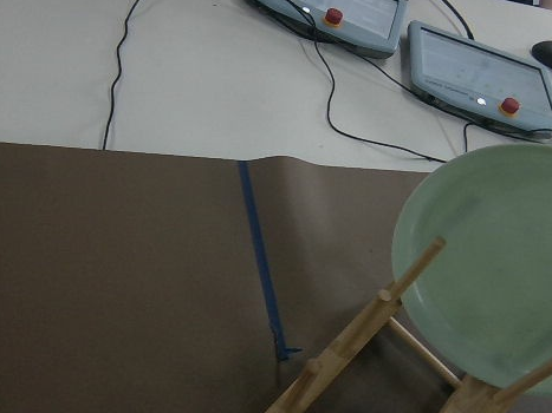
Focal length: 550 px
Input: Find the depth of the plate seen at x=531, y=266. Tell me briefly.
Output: Close to 422 mm.
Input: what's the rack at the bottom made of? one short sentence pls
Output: It looks like it's made of wood.
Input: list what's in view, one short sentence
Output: There's a pale green plate, a wooden rack, brown paper with blue tape, two grey control boxes with red buttons, and some black cables on a white table.
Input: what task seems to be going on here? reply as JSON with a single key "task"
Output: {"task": "putting a plate in a dish rack or taking it out"}
